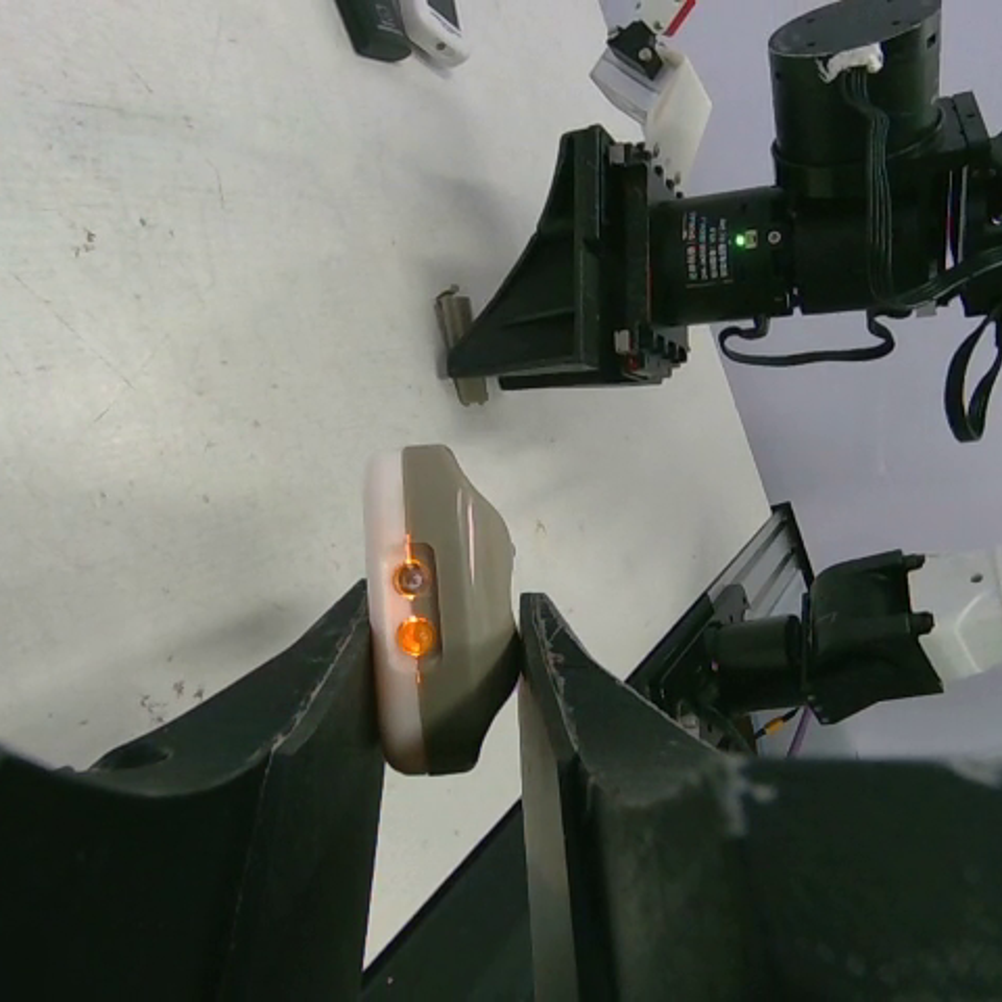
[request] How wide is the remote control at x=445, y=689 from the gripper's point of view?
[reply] A grasp on the remote control at x=445, y=689 requires a jaw opening of about 2.1 centimetres.
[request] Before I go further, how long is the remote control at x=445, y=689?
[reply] Judging from the image, the remote control at x=445, y=689 is about 4.8 centimetres long.
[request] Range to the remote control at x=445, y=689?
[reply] In this image, the depth of the remote control at x=445, y=689 is roughly 11.5 centimetres.
